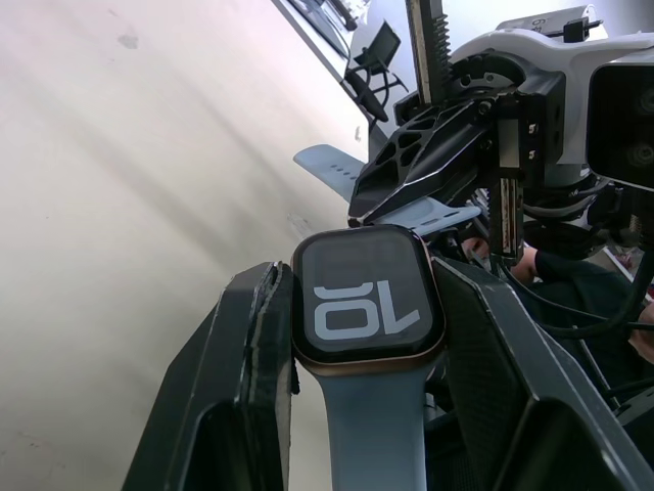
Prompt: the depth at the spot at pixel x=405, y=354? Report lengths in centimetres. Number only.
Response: 8.2

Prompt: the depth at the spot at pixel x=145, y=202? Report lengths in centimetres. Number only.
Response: 18.0

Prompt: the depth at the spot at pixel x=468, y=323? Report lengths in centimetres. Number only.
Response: 7.5

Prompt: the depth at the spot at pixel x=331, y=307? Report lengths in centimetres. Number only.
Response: 9.1

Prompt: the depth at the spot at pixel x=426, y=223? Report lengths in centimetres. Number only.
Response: 11.8

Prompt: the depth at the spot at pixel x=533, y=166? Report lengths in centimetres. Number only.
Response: 14.6

